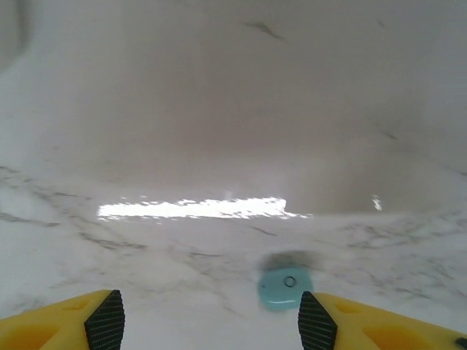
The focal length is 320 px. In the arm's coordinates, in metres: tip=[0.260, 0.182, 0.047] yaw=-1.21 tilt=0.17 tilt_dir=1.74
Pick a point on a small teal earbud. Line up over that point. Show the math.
Small teal earbud: at (286, 287)
Going straight down, the gripper lands at: (228, 237)
Gap right in the image ≈ 0.023 m
Gap up in the image ≈ -0.013 m
Image right, in the arm's axes = (cos(yaw), sin(yaw)) = (cos(-1.21), sin(-1.21)) = (0.353, -0.936)
Image up, in the arm's axes = (-sin(yaw), cos(yaw)) = (0.936, 0.353)
Move = gap right · image right + gap up · image up = 0.023 · (0.353, -0.936) + (-0.013) · (0.936, 0.353) = (-0.004, -0.026) m
Target = tip + move = (0.260, 0.182) + (-0.004, -0.026) = (0.256, 0.156) m
Length of the move = √((-0.004)² + (-0.026)²) = 0.026 m
Lined up before moving (within 0.02 m)? 0.026 ≥ 0.02, so no
